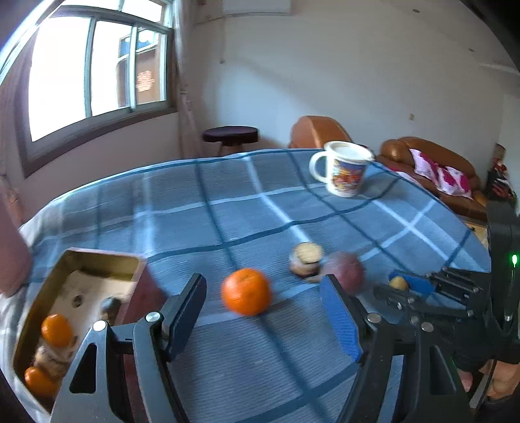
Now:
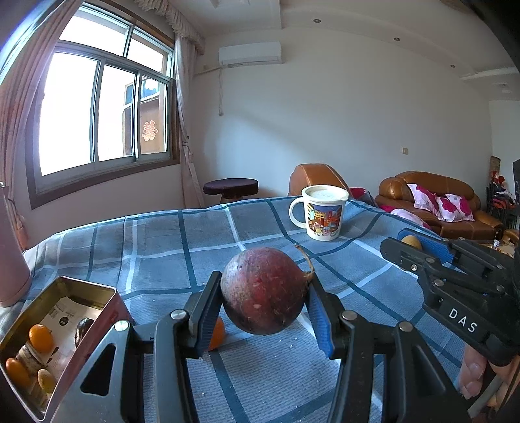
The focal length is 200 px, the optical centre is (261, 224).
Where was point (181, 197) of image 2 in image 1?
[178, 146]
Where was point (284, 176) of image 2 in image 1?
[286, 126]
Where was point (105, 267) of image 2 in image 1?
[117, 228]
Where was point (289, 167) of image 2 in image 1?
[292, 117]
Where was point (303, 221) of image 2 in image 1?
[323, 175]
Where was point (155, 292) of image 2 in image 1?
[183, 252]
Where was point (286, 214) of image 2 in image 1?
[306, 167]
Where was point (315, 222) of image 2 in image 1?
[339, 178]
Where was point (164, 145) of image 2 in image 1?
[161, 94]
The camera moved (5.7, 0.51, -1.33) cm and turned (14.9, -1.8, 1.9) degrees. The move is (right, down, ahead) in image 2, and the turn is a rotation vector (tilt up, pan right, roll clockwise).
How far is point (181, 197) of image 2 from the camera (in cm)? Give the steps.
Same point in image 1: (178, 146)
Lens distortion: too large to triangulate
Depth by eye ≈ 232.3 cm
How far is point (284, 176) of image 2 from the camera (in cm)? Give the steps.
Same point in image 1: (286, 126)
Lens distortion: too large to triangulate
Depth by eye ≈ 249.2 cm
